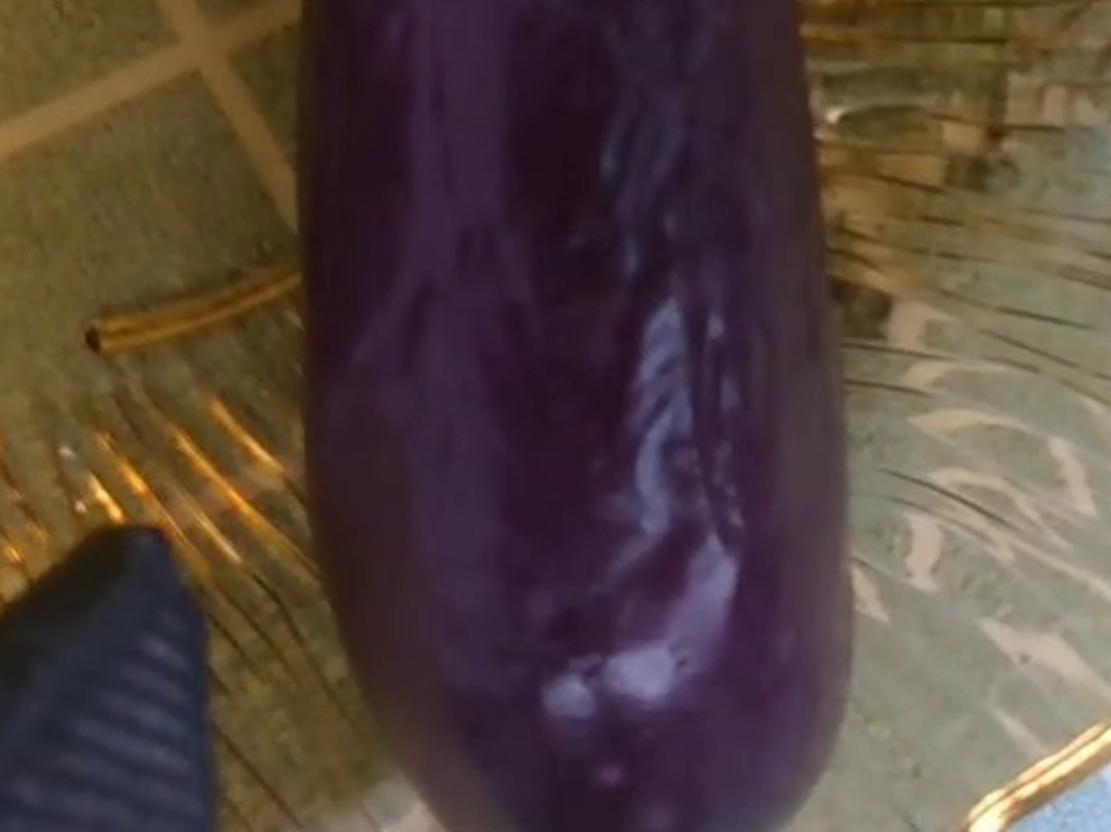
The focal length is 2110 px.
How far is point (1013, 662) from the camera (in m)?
0.187
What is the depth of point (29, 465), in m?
0.187
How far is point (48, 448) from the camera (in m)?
0.187
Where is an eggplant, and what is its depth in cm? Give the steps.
Position in the image: (566, 277)
Endpoints: (304, 104), (805, 81)
Apparent size = sqrt((805 - 304)^2 + (104 - 81)^2) = 502 px
Actual size ≈ 3.7 cm
Depth = focal length * actual size / apparent size = 2110 * 3.7 / 502 = 15.6 cm
